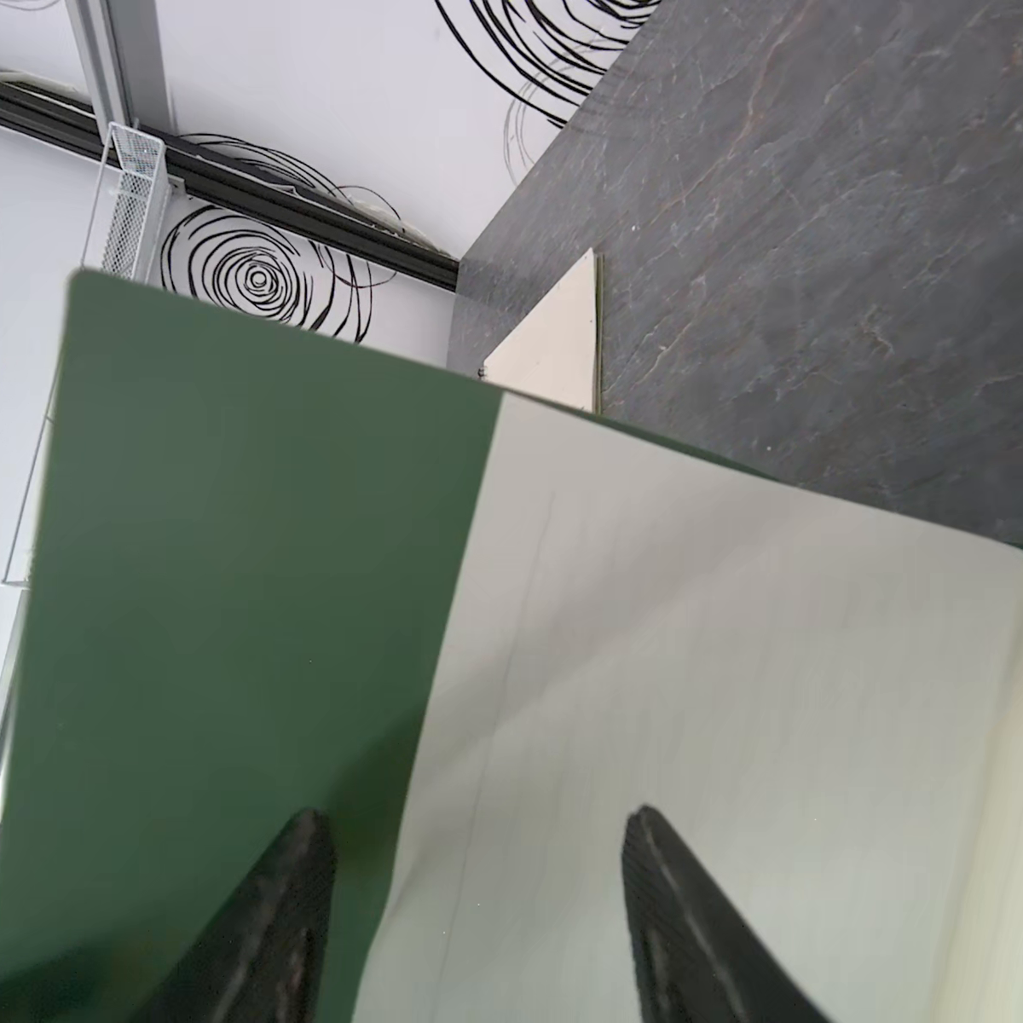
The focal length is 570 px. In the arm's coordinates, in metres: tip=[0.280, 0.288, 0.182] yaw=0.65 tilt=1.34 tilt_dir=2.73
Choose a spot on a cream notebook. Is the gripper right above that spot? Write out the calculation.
Cream notebook: pixel (973, 758)
Where the gripper would land: (946, 860)
Offset right in the picture ≈ 0.012 m
Offset up in the picture ≈ 0.020 m
Picture right, in the arm's axes = (cos(yaw), sin(yaw)) = (cos(0.65), sin(0.65)) = (0.796, 0.605)
Picture up, in the arm's axes = (-sin(yaw), cos(yaw)) = (-0.605, 0.796)
Move = offset right * picture right + offset up * picture up = 0.012 * (0.796, 0.605) + 0.020 * (-0.605, 0.796) = (-0.003, 0.023) m
Goal = tip + move = (0.280, 0.288) + (-0.003, 0.023) = (0.277, 0.311) m
Distance to move = sqrt((-0.003)^2 + 0.023^2) = 0.023 m
Lined up (within 0.02 m)? 0.023 >= 0.02, so no
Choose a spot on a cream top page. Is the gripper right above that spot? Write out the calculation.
Cream top page: pixel (729, 648)
Where the gripper would land: (946, 860)
Offset right in the picture ≈ 0.017 m (measured parallel to the ground, though from here the point appears left of the landing spot)
Offset up in the picture ≈ 0.032 m
Picture right, in the arm's axes = (cos(yaw), sin(yaw)) = (cos(0.65), sin(0.65)) = (0.796, 0.605)
Picture up, in the arm's axes = (-sin(yaw), cos(yaw)) = (-0.605, 0.796)
Move = offset right * picture right + offset up * picture up = 0.017 * (0.796, 0.605) + 0.032 * (-0.605, 0.796) = (-0.006, 0.036) m
Goal = tip + move = (0.280, 0.288) + (-0.006, 0.036) = (0.274, 0.324) m
Distance to move = sqrt((-0.006)^2 + 0.036^2) = 0.036 m
Lined up (within 0.02 m)? 0.036 >= 0.02, so no
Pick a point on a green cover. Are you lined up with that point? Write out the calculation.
Green cover: pixel (263, 481)
Where the gripper would land: (946, 860)
Offset right in the picture ≈ 0.012 m (measured parallel to the ground, though from here the point appears left of the landing spot)
Offset up in the picture ≈ 0.045 m
Picture right, in the arm's axes = (cos(yaw), sin(yaw)) = (cos(0.65), sin(0.65)) = (0.796, 0.605)
Picture up, in the arm's axes = (-sin(yaw), cos(yaw)) = (-0.605, 0.796)
Move = offset right * picture right + offset up * picture up = 0.012 * (0.796, 0.605) + 0.045 * (-0.605, 0.796) = (-0.018, 0.043) m
Goal = tip + move = (0.280, 0.288) + (-0.018, 0.043) = (0.262, 0.331) m
Distance to move = sqrt((-0.018)^2 + 0.043^2) = 0.047 m
Lined up (within 0.02 m)? 0.047 >= 0.02, so no
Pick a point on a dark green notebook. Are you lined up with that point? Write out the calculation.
Dark green notebook: pixel (775, 687)
Where the gripper would land: (946, 860)
Offset right in the picture ≈ 0.014 m (measured parallel to the ground, though from here the point appears left of the landing spot)
Offset up in the picture ≈ 0.027 m
Picture right, in the arm's axes = (cos(yaw), sin(yaw)) = (cos(0.65), sin(0.65)) = (0.796, 0.605)
Picture up, in the arm's axes = (-sin(yaw), cos(yaw)) = (-0.605, 0.796)
Move = offset right * picture right + offset up * picture up = 0.014 * (0.796, 0.605) + 0.027 * (-0.605, 0.796) = (-0.005, 0.030) m
Goal = tip + move = (0.280, 0.288) + (-0.005, 0.030) = (0.275, 0.318) m
Distance to move = sqrt((-0.005)^2 + 0.030^2) = 0.030 m
Lined up (within 0.02 m)? 0.030 >= 0.02, so no
